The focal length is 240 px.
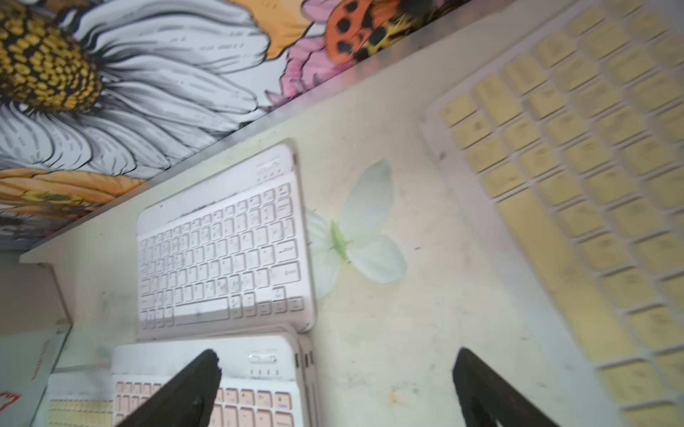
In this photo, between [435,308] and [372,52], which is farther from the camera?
[372,52]

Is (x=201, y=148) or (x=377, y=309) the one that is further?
(x=201, y=148)

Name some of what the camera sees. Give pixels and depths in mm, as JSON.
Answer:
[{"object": "white keypad", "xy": [222, 250], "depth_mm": 242}]

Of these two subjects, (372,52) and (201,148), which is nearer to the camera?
(372,52)

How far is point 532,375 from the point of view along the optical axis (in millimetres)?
130

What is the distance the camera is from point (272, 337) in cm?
18.0

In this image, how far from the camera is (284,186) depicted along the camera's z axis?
0.710 feet

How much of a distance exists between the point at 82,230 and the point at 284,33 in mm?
463

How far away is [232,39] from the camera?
0.176 m

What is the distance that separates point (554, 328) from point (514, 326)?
1.7cm

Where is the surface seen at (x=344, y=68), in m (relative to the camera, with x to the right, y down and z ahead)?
(0.008, -0.132, 0.219)

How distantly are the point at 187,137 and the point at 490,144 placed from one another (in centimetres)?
29.5

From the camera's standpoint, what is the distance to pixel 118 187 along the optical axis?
1.149 feet

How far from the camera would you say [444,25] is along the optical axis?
17.8cm

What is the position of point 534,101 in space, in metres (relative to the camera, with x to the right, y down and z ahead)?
(0.119, -0.068, 0.143)

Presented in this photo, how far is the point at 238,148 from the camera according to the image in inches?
10.15

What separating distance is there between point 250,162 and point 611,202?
26.1 centimetres

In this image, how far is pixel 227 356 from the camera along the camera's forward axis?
19.5cm
